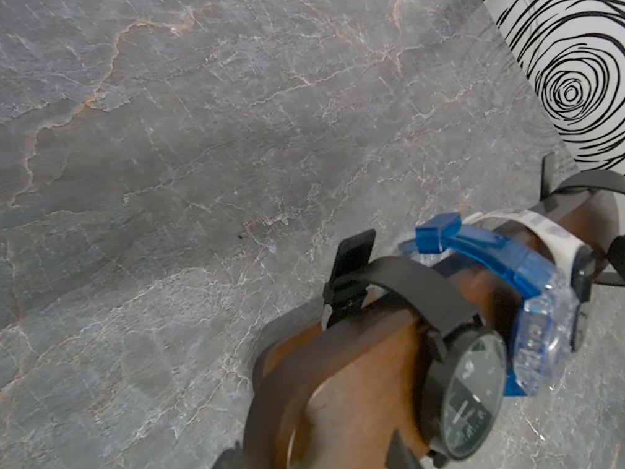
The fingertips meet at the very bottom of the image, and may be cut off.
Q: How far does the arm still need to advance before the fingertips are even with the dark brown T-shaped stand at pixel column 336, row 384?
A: 2.2 centimetres.
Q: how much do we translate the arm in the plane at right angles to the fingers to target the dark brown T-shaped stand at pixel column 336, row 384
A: Right: 0.6 centimetres / up: 0.1 centimetres.
